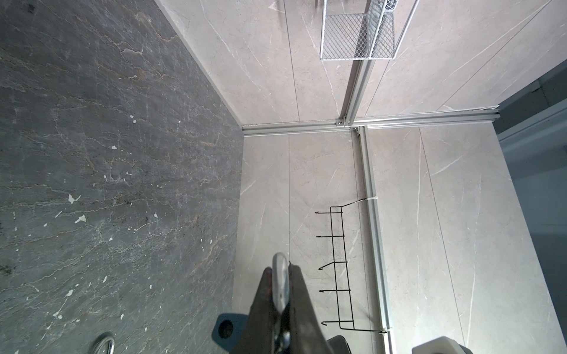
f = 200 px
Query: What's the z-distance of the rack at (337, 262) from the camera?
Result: About 0.664 m.
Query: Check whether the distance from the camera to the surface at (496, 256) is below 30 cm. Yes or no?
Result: No.
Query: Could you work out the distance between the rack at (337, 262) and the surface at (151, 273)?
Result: I'd say 0.541 m.
